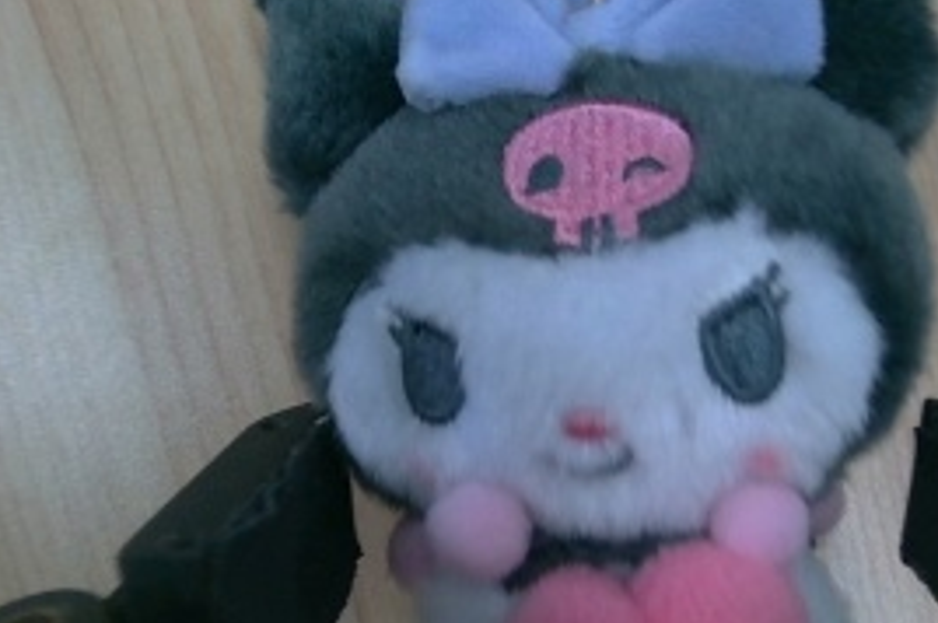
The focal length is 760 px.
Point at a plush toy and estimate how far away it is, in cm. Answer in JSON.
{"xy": [586, 159], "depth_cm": 6.5}
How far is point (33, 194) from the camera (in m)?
0.118
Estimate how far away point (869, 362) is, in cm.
6.7
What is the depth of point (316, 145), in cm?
7.7
